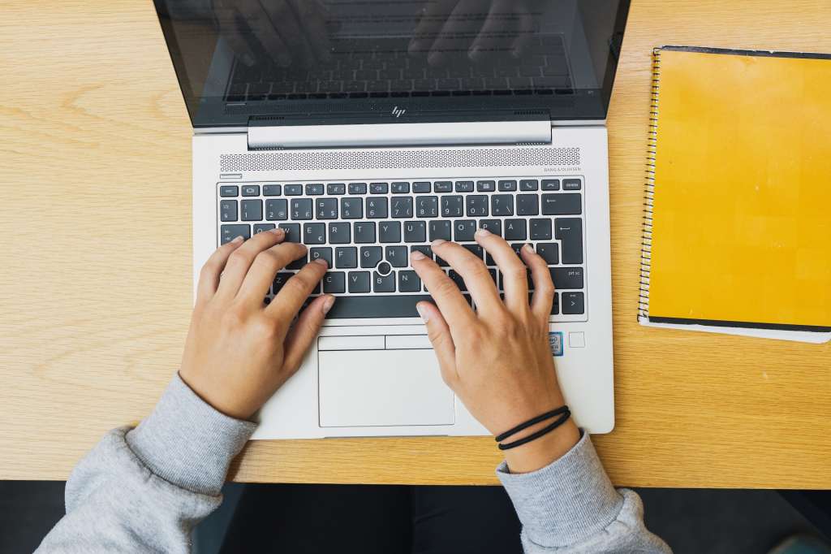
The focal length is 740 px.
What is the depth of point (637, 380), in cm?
56.6
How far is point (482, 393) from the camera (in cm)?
53.9
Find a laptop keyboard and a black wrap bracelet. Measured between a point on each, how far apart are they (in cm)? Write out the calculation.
Laptop keyboard: pixel (409, 227), depth ≈ 56.2 cm
Black wrap bracelet: pixel (534, 421), depth ≈ 53.1 cm
Difference across the image ≈ 16.9 cm
Depth difference = 56.2 − 53.1 = 3.1 cm
Straight-line distance = √(difference across the image² + depth difference²) = √(16.9² + 3.1²) = 17.2 cm
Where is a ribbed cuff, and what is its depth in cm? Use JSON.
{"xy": [564, 497], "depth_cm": 52.5}
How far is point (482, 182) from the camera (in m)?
0.56
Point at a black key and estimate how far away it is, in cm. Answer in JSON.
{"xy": [375, 305], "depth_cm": 55.5}
